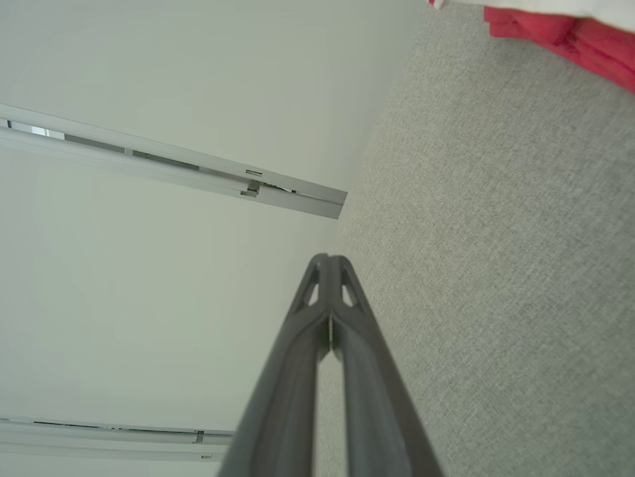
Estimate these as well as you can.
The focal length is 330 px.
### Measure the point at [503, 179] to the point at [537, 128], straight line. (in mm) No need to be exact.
roughly 28 mm

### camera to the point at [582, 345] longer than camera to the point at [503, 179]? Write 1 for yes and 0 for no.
0

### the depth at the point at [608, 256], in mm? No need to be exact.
The camera is 119 mm from the point at [608, 256].

